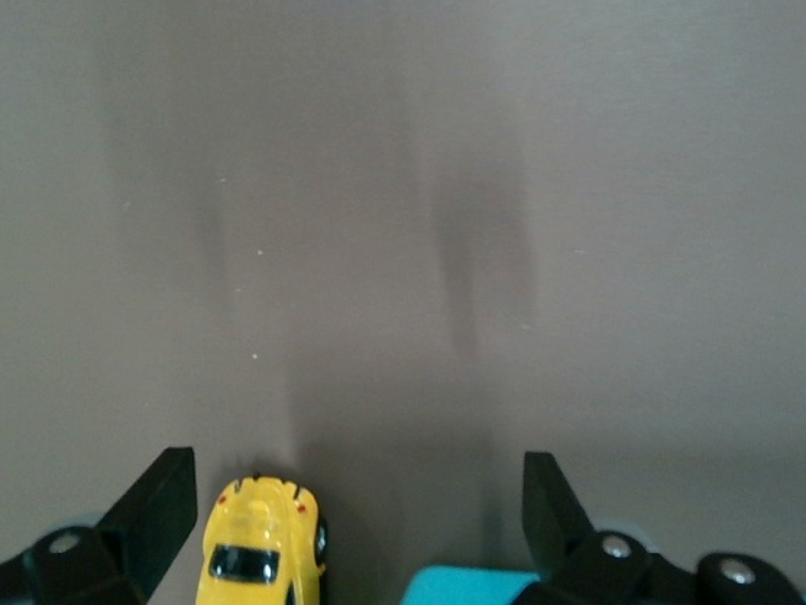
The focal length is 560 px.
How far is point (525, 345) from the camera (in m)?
0.210
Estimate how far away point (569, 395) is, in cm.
20.8
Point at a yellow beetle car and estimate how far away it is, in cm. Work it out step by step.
Pixel: (264, 546)
Edge pixels: (204, 539), (326, 539)
Span in the image = 326 - 204 = 122 px
Real span ~ 4.6 cm
Distance = focal length * real span / span in the image = 560 * 4.6 / 122 = 21.1 cm
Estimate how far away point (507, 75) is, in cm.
20.5
